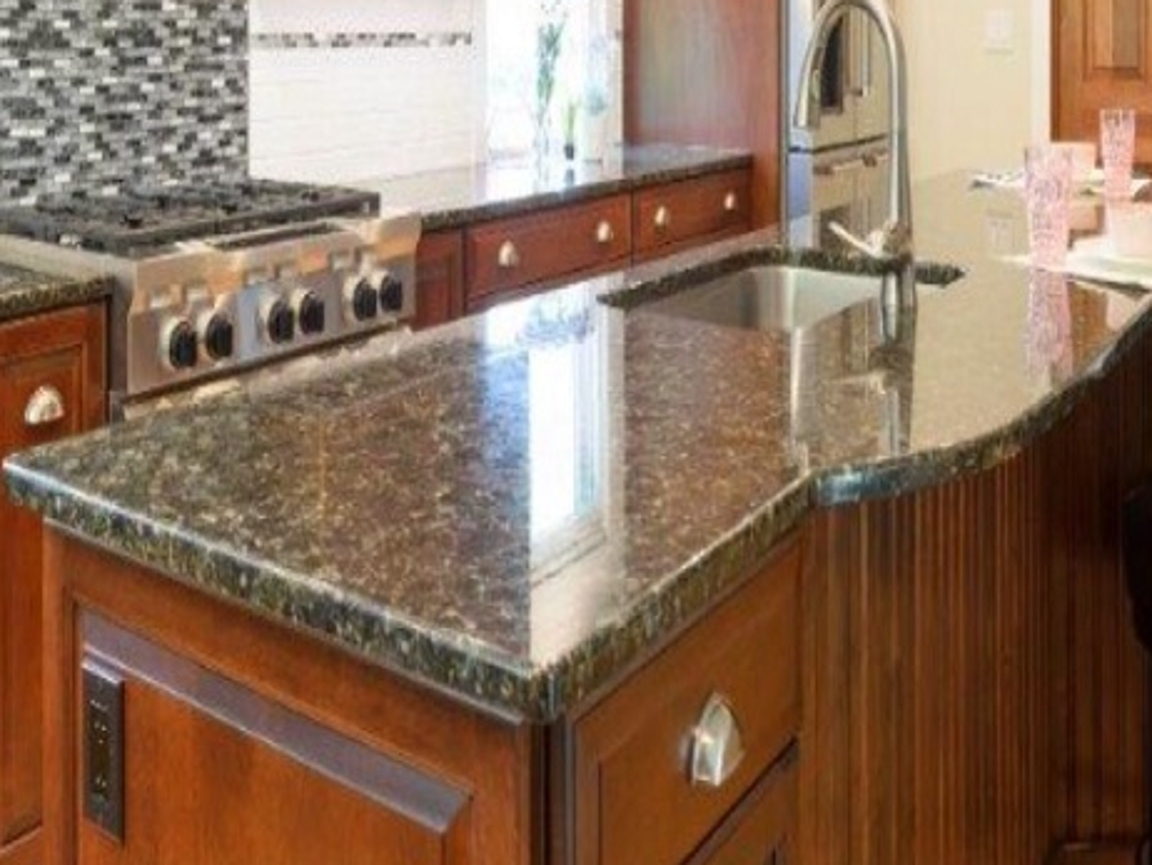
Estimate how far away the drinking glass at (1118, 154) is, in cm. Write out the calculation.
Endpoints: (1118, 108), (1118, 200)
Real size ≈ 16.6 cm
Apparent size = 200 - 108 = 92 px
Focal length ≈ 1420 px
Depth = focal length * real size / apparent size = 1420 * 16.6 / 92 = 256.2 cm
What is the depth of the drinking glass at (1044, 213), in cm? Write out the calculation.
Endpoints: (1049, 142), (1048, 269)
Real size ≈ 19.5 cm
Apparent size = sqrt((1049 - 1048)^2 + (269 - 142)^2) = 127 px
Depth = focal length * real size / apparent size = 1420 * 19.5 / 127 = 218.0 cm
